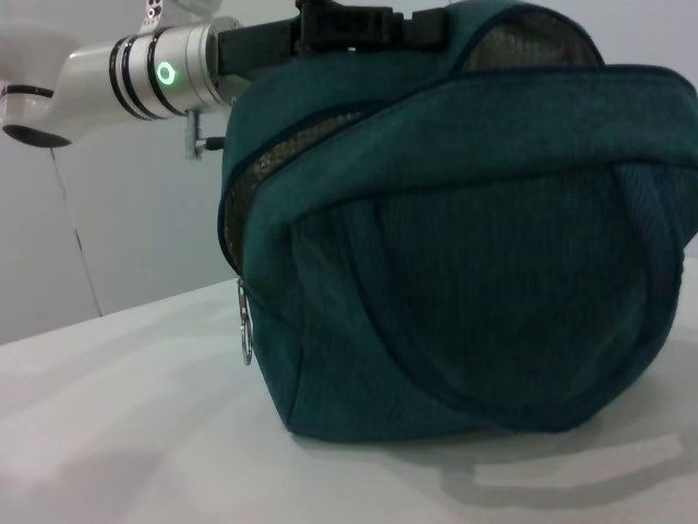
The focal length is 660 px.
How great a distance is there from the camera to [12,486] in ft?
1.320

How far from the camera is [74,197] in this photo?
1208mm

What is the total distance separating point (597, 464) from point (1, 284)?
3.832 ft

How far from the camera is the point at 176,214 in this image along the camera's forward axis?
4.176 ft

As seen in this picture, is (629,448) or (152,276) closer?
(629,448)

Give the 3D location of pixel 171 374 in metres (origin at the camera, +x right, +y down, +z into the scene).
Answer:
(-0.152, 0.091, 0.546)

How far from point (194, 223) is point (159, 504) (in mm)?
973

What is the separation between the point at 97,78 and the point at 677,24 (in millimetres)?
475

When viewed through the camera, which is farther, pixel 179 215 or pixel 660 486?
pixel 179 215

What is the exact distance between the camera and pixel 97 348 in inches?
25.18

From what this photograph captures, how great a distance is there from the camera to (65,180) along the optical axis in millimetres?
1197

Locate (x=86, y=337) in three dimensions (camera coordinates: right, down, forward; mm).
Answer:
(-274, 75, 676)

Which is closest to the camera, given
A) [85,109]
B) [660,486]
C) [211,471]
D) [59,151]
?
[660,486]

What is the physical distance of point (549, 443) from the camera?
0.367 metres

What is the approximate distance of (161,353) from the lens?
60.0cm

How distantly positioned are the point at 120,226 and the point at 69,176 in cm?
12.4

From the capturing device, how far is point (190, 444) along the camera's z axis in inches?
16.65

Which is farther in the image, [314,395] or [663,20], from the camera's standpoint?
[663,20]

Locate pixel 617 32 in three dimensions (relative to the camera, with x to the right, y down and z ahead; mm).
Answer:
(236, -209, 602)

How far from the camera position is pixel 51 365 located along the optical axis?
2.002ft

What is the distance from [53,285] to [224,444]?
0.958 m

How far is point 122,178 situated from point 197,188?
0.135m

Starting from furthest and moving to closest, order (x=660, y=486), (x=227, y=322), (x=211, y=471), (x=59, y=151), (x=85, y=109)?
(x=59, y=151), (x=227, y=322), (x=85, y=109), (x=211, y=471), (x=660, y=486)
